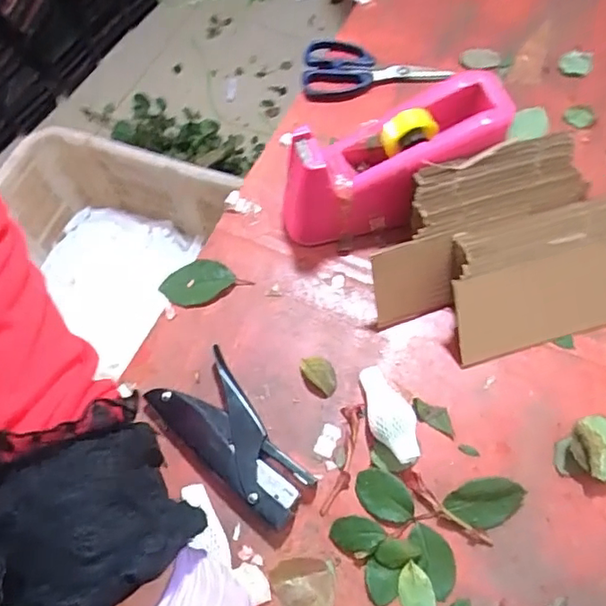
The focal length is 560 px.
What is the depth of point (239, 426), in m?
0.44
